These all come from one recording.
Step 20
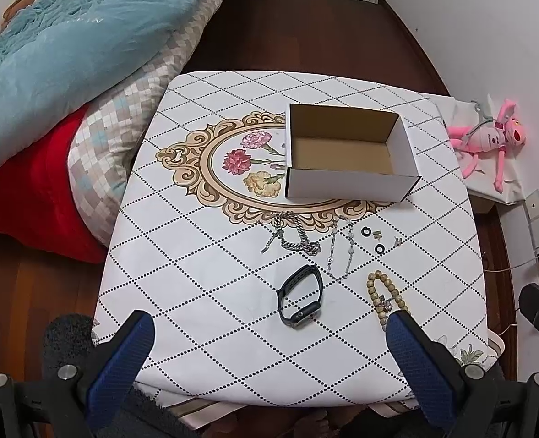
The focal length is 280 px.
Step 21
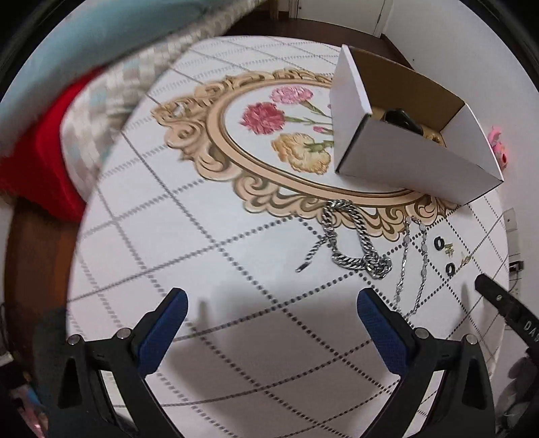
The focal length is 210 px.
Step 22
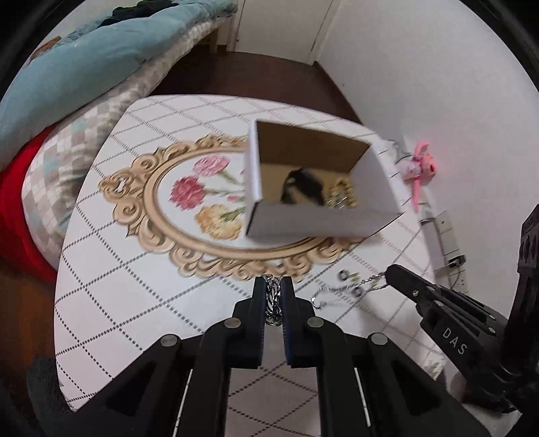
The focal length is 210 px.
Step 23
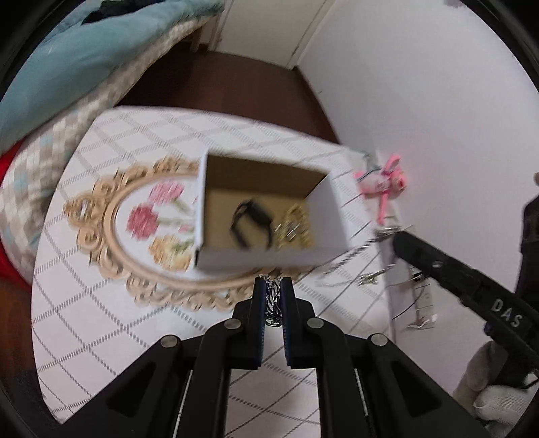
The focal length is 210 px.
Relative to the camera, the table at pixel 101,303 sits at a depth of 16 cm.
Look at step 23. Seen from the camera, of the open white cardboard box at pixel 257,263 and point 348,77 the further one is point 348,77.
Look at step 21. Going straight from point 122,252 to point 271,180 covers 14 cm.
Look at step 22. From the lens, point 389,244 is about 28 cm away.
